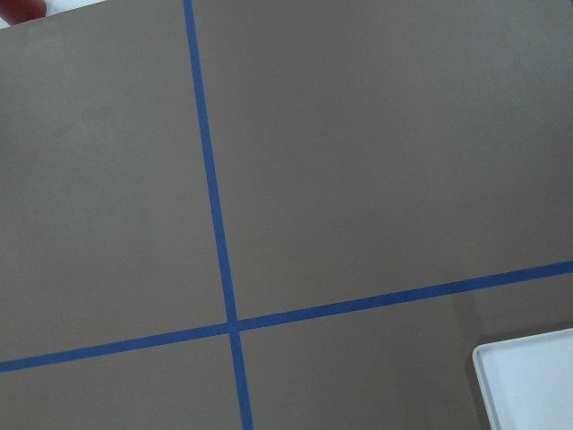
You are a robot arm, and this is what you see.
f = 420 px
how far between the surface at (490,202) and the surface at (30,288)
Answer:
46.6 centimeters
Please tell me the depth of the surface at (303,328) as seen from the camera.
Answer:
38.8 centimeters
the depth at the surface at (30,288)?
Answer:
43.2 centimeters
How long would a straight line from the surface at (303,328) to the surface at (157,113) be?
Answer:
27.6 centimeters
